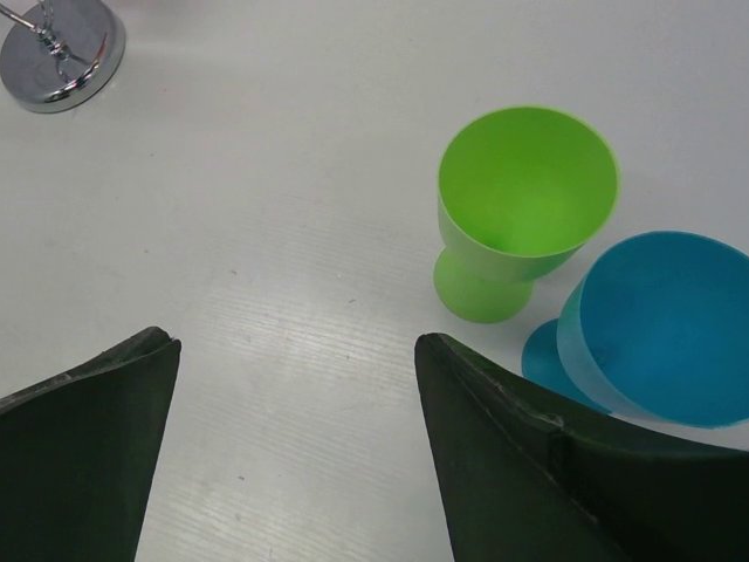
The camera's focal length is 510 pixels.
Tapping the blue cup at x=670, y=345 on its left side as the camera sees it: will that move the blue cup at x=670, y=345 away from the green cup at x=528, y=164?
Yes
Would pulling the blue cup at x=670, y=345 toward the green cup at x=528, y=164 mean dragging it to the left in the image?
Yes
